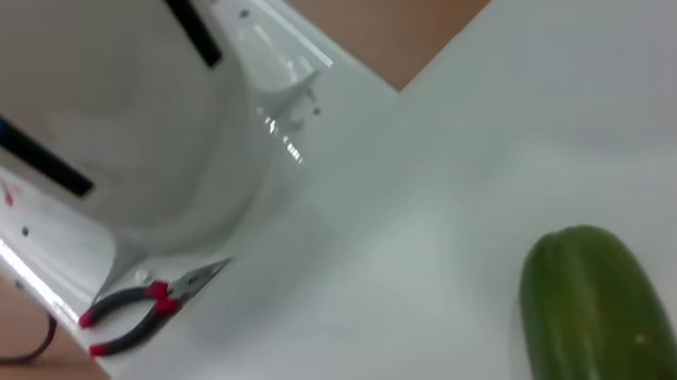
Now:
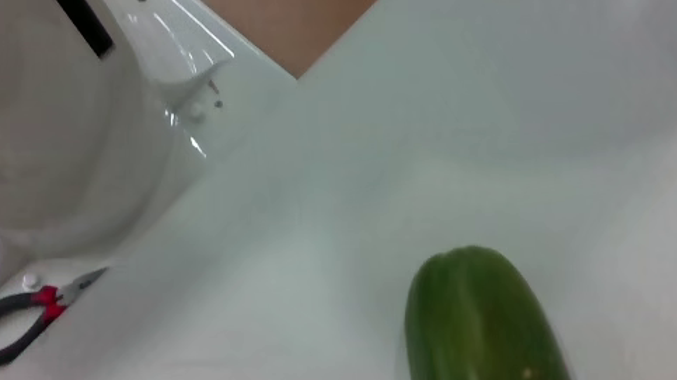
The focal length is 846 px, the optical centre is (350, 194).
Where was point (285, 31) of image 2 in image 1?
[376, 43]
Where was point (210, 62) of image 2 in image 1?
[308, 72]
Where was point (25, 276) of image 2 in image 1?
[138, 272]
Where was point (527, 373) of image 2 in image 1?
[639, 339]
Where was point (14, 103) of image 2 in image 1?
[135, 109]
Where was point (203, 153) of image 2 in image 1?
[300, 158]
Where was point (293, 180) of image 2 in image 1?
[412, 168]
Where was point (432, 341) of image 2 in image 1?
[547, 311]
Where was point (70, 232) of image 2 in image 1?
[179, 231]
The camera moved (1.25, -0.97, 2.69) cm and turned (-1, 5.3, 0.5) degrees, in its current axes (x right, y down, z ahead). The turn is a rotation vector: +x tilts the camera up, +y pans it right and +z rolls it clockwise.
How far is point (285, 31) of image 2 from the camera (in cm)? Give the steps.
Same point in image 1: (376, 43)
Lens distortion: small
Corrected for the turn = (376, 43) rotated by (1, -5.3, -0.5) degrees = (296, 28)
Parallax in x = 296 − 285 = 11 px
Pixels from centre = 296 − 350 = -54 px
Depth = (focal length × move right − pixels from centre × move ahead) ÷ parallax = (846 × 1.25 − (-54) × 2.69) ÷ 11 = (1057.5 − (-145.26)) ÷ 11 = 1202.76 ÷ 11 = 109.3 cm
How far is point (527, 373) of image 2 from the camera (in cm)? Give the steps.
Same point in image 1: (639, 339)
Lens distortion: small
Corrected for the turn = (639, 339) rotated by (1, -5.3, -0.5) degrees = (555, 318)
Parallax in y = 318 − 373 = -55 px
Pixels from centre = 318 − 194 = 124 px
Depth = (focal length × move down − pixels from centre × move ahead) ÷ parallax = (846 × (-0.97) − 124 × 2.69) ÷ (-55) = (-820.62 − 333.56) ÷ (-55) = -1154.18 ÷ (-55) = 21.0 cm
